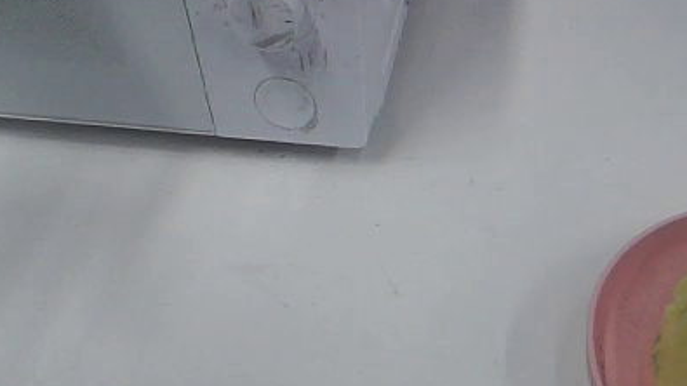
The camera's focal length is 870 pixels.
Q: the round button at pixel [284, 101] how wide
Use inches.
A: About 1.4 in
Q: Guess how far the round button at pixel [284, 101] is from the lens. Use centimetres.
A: About 50.1 cm
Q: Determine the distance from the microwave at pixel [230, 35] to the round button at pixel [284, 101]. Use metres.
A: About 0.047 m
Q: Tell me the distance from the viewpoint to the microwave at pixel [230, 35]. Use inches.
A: About 18.6 in
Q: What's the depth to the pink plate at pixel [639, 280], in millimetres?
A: About 454 mm
